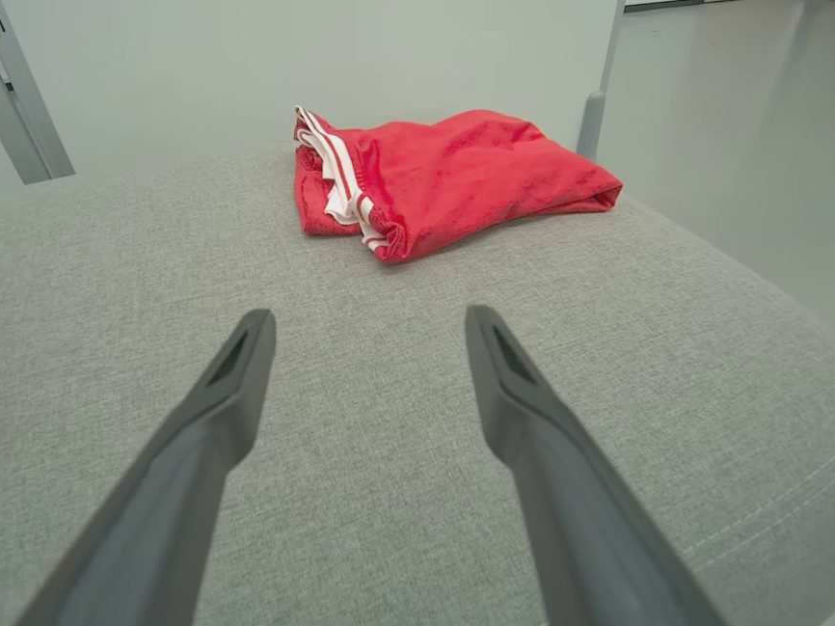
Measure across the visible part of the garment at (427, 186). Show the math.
Physical size: about 23.4 cm
Opposite edges: (294, 184), (620, 189)
Apparent size = sqrt((620 - 294)^2 + (189 - 184)^2) = 326 px
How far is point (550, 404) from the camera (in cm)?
7.7
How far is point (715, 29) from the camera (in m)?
2.988
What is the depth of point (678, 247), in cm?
30.7
